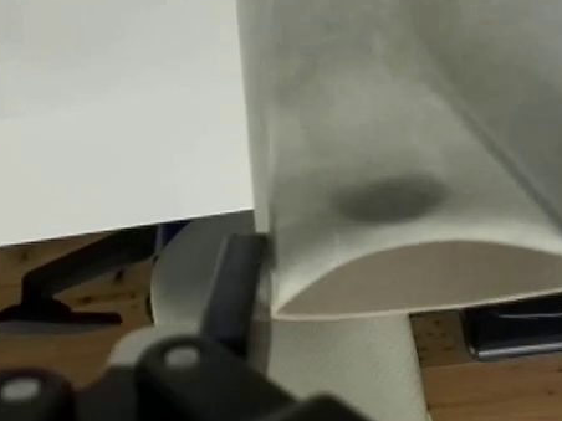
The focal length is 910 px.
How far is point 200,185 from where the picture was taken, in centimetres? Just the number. 51.8
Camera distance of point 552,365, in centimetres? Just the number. 187.8
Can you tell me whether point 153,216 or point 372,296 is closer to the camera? point 372,296
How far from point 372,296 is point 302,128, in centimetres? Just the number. 7.9
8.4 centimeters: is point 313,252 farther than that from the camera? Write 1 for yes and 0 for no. 1
